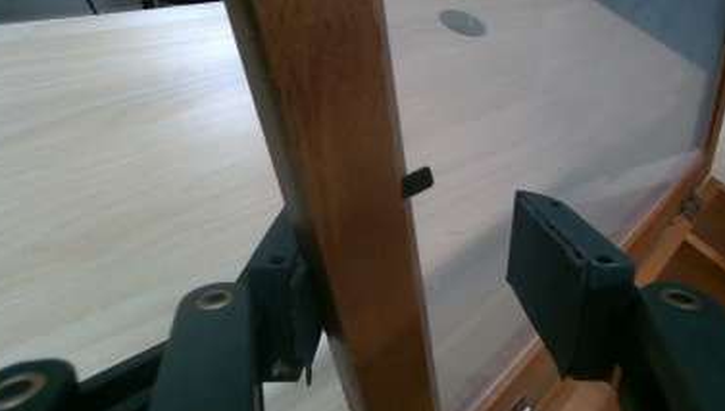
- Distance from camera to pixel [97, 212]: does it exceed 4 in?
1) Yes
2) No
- 1)
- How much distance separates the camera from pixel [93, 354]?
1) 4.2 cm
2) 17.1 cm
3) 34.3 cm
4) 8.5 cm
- 2)
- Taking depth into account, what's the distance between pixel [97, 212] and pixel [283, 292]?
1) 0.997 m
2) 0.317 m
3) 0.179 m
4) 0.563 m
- 3)
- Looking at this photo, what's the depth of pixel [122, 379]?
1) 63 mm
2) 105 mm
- 1)
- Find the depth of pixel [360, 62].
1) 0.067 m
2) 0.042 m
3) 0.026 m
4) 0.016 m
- 1)
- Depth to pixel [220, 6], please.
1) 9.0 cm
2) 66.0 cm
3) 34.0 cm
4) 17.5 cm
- 3)
